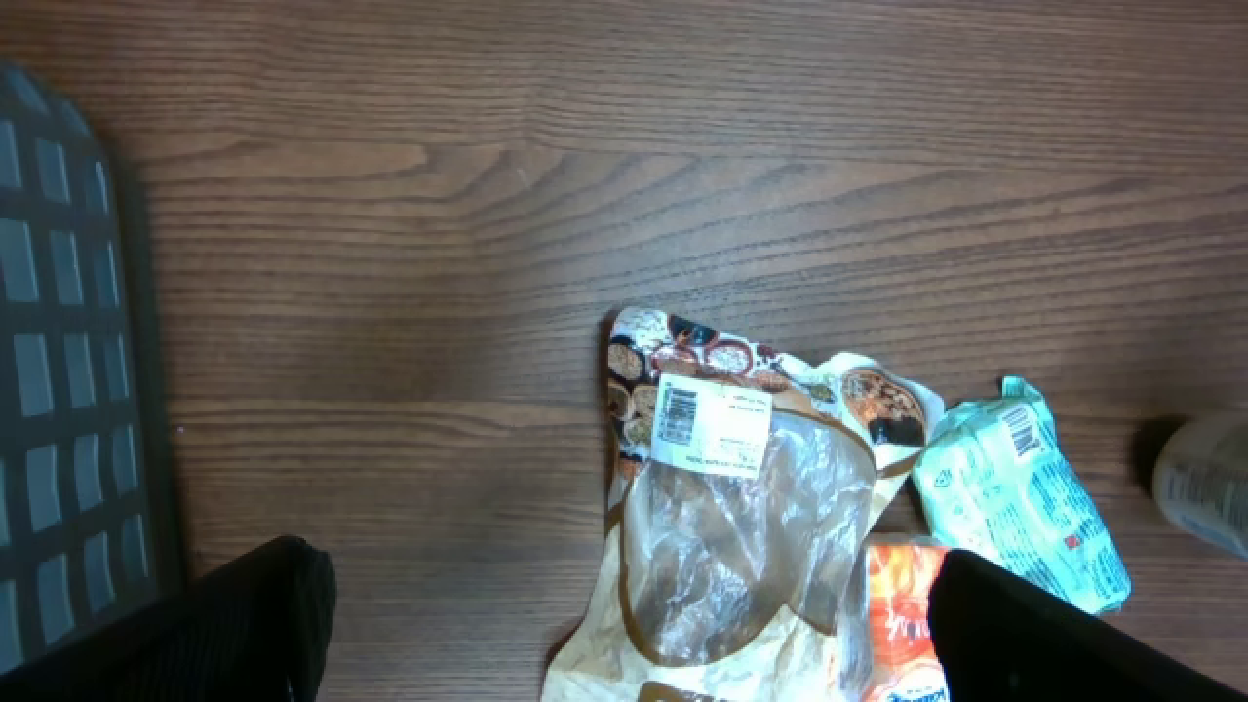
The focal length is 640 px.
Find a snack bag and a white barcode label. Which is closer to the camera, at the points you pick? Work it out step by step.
Snack bag: at (1007, 504), depth ~ 31.3 cm
White barcode label: at (712, 416), depth ~ 27.0 cm
Depths: 27.0 < 31.3
Answer: white barcode label
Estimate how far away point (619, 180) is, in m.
0.309
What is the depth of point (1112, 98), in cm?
33.1
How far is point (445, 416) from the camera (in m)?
0.306
